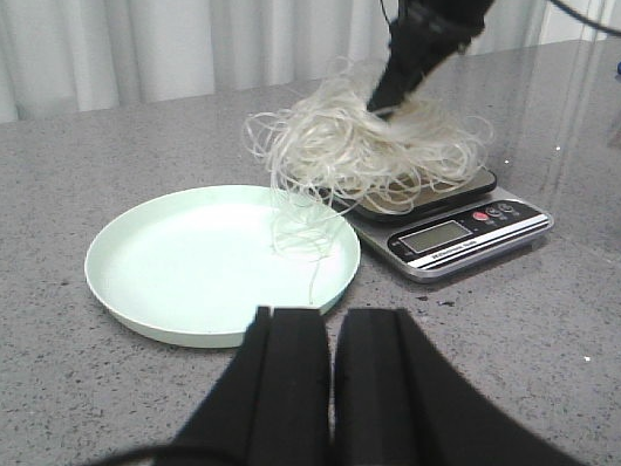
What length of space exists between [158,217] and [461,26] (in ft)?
0.863

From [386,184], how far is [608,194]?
248 mm

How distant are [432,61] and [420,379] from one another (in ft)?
1.135

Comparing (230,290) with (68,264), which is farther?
(68,264)

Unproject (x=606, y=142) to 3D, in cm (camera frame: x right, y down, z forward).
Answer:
(33.8, -10.4, 64.4)

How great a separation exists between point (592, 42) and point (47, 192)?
1020mm

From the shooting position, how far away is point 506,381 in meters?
0.323

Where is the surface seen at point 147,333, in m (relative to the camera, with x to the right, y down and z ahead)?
(-0.094, 0.058, 0.339)

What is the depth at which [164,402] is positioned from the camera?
30.9cm

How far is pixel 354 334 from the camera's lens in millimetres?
106

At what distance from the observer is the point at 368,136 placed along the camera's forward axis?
415 mm

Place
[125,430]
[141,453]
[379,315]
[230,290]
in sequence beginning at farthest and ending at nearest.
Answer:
[230,290] > [125,430] > [379,315] > [141,453]

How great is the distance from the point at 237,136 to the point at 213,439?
22.85 inches

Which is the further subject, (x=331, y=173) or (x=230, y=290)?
(x=331, y=173)

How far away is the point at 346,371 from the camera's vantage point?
0.096 metres

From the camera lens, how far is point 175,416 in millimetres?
301

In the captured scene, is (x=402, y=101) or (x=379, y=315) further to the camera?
(x=402, y=101)

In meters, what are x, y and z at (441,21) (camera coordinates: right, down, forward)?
(0.086, -0.139, 0.371)

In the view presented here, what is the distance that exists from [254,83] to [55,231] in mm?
428

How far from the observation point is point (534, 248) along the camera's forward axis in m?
0.444

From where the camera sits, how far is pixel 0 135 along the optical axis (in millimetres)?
621

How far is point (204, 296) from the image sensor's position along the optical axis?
38.1cm

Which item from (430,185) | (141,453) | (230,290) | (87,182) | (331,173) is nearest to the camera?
(141,453)
